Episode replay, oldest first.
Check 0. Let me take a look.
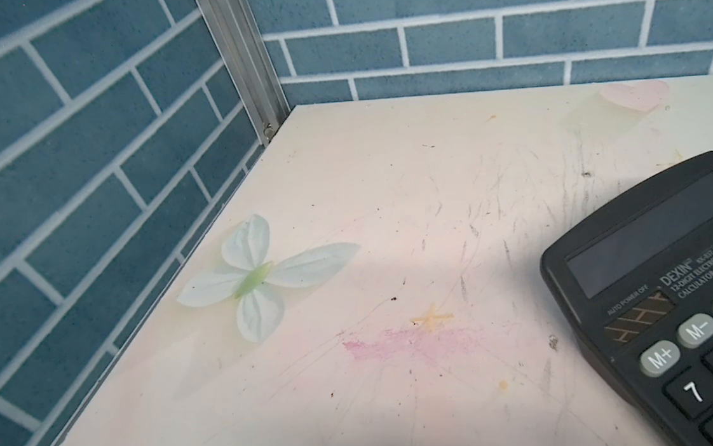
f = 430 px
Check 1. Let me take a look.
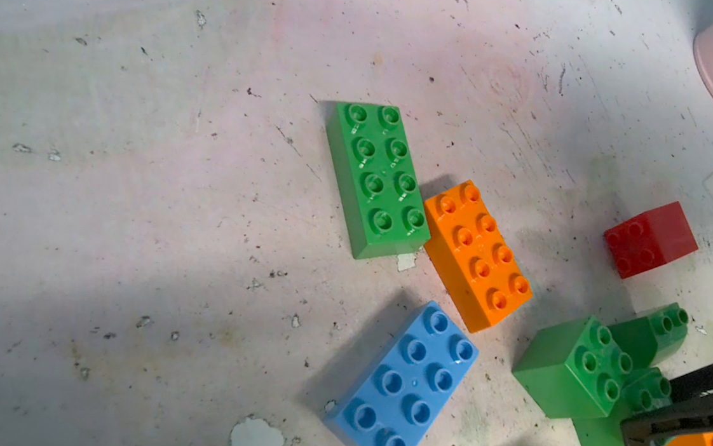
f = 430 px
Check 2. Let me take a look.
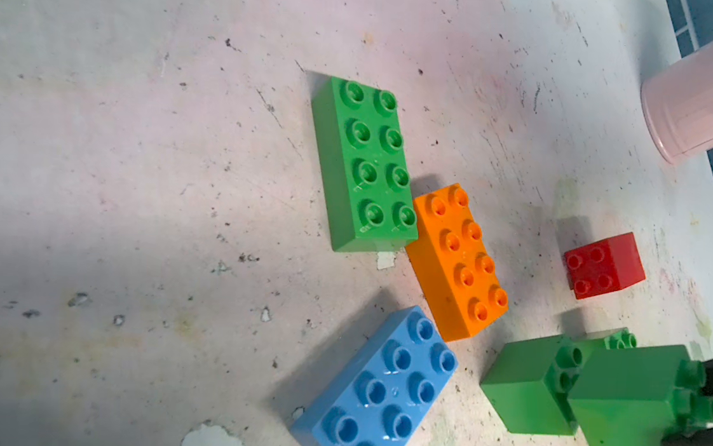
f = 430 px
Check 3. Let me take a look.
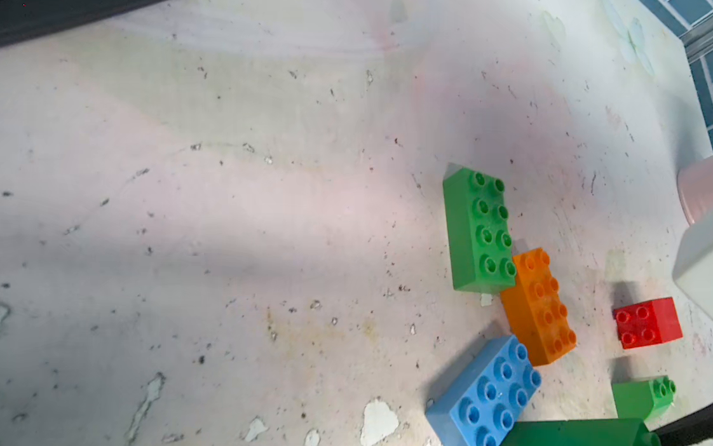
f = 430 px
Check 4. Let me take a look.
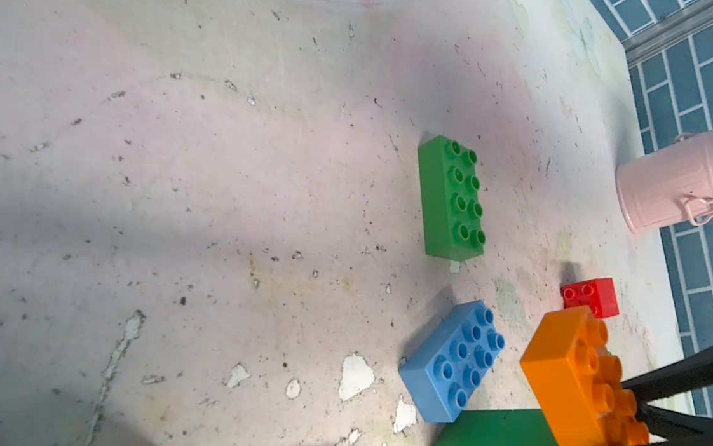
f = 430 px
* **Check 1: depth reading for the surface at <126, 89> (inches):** 7.7
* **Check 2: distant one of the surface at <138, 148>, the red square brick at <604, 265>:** red square brick at <604, 265>
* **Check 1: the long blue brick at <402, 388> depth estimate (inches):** 6.3
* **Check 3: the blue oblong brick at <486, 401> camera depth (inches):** 7.4
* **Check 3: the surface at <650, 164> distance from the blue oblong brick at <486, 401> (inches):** 14.9
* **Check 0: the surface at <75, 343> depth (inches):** 13.0
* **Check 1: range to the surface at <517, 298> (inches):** 7.7
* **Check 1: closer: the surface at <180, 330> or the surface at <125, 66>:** surface at <180, 330>
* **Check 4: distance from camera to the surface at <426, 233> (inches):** 9.7
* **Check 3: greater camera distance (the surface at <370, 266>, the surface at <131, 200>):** surface at <370, 266>
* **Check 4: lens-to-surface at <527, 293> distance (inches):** 11.9
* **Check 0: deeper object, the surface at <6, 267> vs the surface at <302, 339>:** surface at <6, 267>
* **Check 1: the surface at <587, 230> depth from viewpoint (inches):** 9.9
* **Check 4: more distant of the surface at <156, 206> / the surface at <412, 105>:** surface at <412, 105>
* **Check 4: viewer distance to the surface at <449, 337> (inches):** 8.2
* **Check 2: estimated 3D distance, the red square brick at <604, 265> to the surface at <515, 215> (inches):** 2.6
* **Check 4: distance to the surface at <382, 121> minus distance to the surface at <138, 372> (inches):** 4.1
